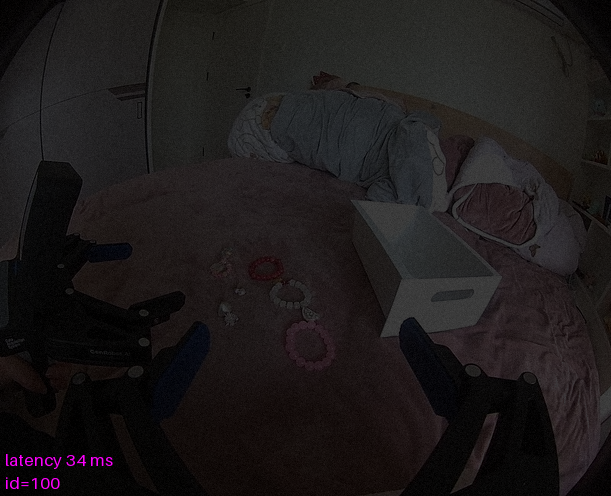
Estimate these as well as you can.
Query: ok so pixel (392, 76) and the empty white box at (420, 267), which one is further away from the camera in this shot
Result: pixel (392, 76)
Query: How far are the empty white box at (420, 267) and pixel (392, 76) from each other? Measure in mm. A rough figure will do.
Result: approx. 1373 mm
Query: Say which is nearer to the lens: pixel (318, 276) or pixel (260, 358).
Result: pixel (260, 358)
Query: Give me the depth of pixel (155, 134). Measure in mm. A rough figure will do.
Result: approx. 1835 mm
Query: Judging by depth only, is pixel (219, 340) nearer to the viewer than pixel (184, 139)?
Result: yes
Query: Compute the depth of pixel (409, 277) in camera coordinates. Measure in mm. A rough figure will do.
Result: approx. 253 mm
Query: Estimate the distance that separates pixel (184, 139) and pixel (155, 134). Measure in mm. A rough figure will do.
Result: approx. 411 mm
